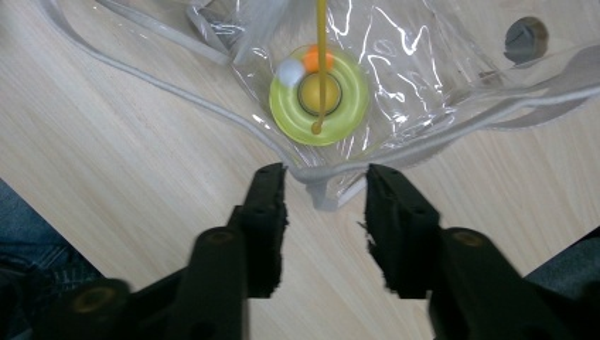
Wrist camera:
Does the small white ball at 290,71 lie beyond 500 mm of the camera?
no
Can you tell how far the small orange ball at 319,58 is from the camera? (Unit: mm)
Roughly 263 mm from the viewpoint.
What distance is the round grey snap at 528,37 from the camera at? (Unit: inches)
Its depth is about 12.6 in.
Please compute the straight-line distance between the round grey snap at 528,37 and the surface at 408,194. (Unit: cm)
Straight line: 34.9 cm.
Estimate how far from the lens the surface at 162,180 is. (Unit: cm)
Close to 31.9 cm.
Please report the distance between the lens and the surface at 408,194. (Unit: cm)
About 8.4 cm.
